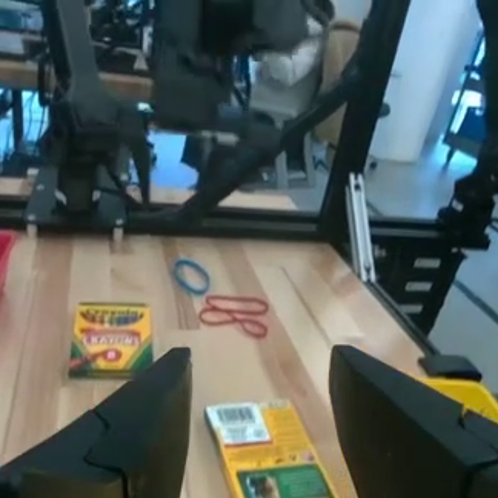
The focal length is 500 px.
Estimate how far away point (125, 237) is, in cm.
65.9
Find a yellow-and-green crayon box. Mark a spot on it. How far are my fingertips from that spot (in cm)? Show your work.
Where the fingertips would meet: pixel (267, 368), depth ≈ 11.0 cm
Yellow-and-green crayon box: pixel (111, 332), depth ≈ 45.9 cm
Ahead = object depth - fingertip depth = 45.9 - 11.0 = 34.9 cm
Right of the fingertips ≈ -11.1 cm
Down from the fingertips ≈ 2.8 cm
Total distance = √(ahead² + right² + down²) = √(34.9² + (-11.1)² + 2.8²) = 36.7 cm
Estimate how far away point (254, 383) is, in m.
0.443
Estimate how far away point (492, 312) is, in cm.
246.0
